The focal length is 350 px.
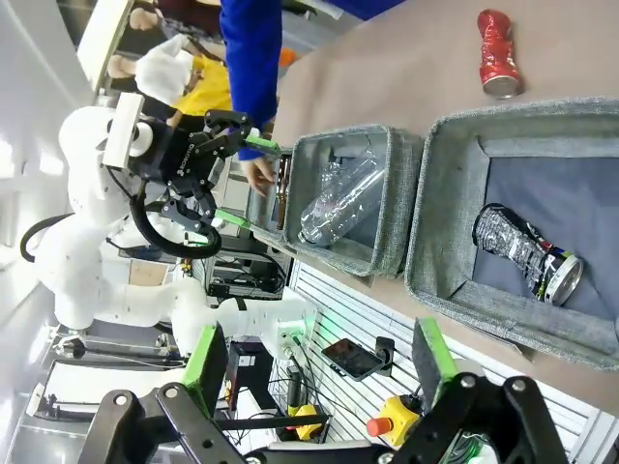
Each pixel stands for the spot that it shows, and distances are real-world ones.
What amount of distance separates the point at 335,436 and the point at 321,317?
343 mm

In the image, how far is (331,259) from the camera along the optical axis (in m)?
0.59

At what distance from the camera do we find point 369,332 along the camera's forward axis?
80.9 centimetres

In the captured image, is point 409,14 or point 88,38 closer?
point 409,14

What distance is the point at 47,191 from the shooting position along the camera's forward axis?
313.1 cm

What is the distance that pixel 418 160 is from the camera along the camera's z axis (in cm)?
49.0

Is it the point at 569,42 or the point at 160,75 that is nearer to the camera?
the point at 569,42

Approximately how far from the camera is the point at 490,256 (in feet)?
1.30

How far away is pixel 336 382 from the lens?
2.900 ft

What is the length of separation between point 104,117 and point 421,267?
457 mm

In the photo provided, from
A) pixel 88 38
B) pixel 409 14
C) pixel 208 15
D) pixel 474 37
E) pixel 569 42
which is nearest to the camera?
pixel 569 42

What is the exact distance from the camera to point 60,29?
2368 mm

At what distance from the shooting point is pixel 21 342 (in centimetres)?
258.5

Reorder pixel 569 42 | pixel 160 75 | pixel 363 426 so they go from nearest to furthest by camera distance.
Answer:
pixel 569 42 < pixel 363 426 < pixel 160 75

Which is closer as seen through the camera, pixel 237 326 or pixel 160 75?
pixel 237 326

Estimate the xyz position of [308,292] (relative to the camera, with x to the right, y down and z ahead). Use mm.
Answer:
(-8, 167, 1089)

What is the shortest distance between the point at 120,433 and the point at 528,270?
0.36m

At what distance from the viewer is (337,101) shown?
79.5 centimetres

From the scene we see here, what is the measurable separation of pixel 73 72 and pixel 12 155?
163.1 centimetres

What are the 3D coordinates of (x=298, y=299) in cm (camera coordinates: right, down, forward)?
(-3.9, 19.3, 111.4)

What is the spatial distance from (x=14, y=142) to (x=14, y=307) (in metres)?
1.55

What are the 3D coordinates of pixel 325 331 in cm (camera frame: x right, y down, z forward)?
(4.2, 25.9, 96.4)

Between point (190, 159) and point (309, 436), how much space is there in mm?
825
